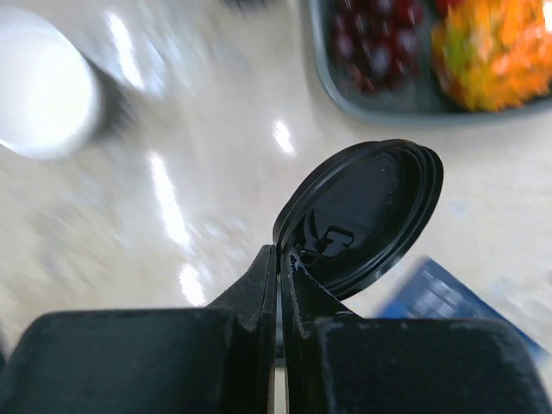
est. distance the spot at 421,354 to the spot at 341,216 (millimetres):
123
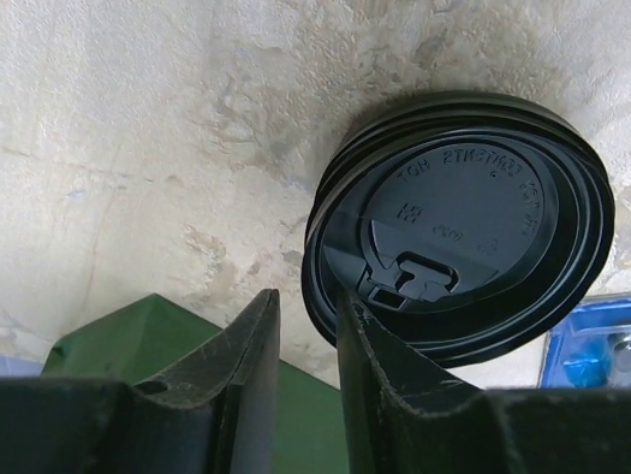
est. distance the spot at 600,324 to the spot at 42,122 (millimetres):
266
